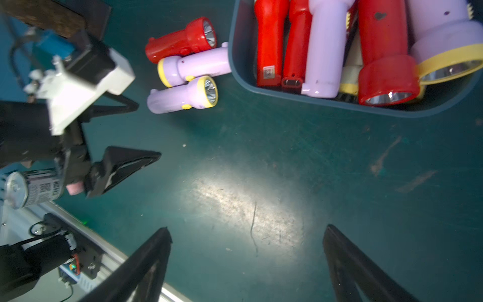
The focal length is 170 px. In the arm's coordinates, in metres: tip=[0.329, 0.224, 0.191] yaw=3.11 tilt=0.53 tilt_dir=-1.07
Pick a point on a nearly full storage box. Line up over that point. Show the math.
Nearly full storage box: pixel (238, 51)
Going straight down, the gripper lands at: (273, 178)
Error right in the image ≈ -0.041 m
Error up in the image ≈ 0.166 m
Image right, in the arm's axes = (cos(yaw), sin(yaw)) = (cos(3.11), sin(3.11)) = (-1.000, 0.032)
Image up, in the arm's axes = (-sin(yaw), cos(yaw)) = (-0.032, -1.000)
Move = error right × image right + error up × image up = -0.041 × (-1.000, 0.032) + 0.166 × (-0.032, -1.000) = (0.036, -0.167) m
New position = tip + move = (0.329, 0.224) + (0.036, -0.167) = (0.365, 0.057) m
Length of the move = √(0.036² + (-0.167)²) = 0.171 m
Lined up before moving (within 0.02 m)? 0.171 ≥ 0.02, so no
